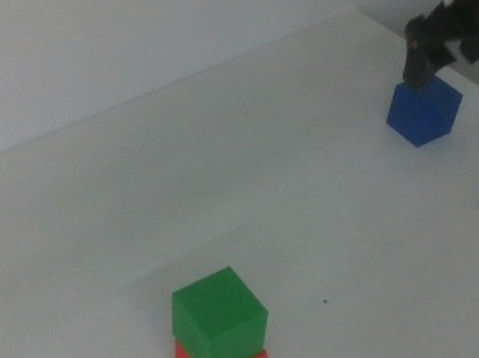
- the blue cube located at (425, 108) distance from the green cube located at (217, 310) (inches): 14.9
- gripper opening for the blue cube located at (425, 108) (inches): 2.9
